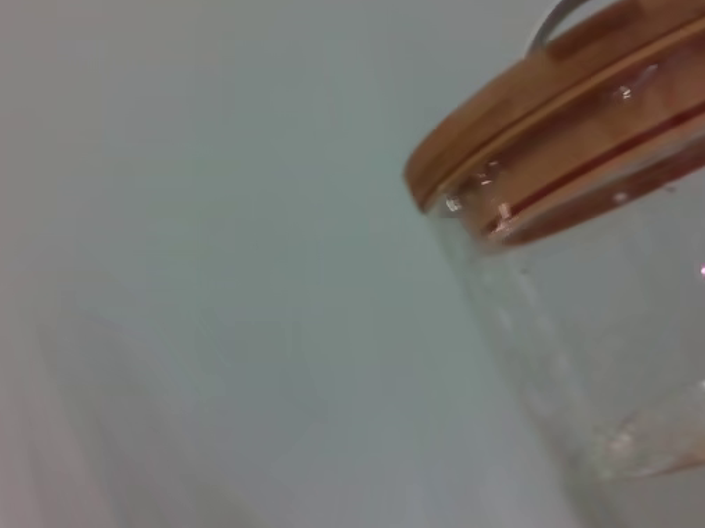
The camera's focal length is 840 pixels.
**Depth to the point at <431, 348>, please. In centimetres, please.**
38.5

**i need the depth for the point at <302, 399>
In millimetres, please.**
425

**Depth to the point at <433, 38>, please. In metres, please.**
0.377

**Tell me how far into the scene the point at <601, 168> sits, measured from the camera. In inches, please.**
8.7

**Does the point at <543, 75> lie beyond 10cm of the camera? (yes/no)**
Yes

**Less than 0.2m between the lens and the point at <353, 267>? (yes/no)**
No

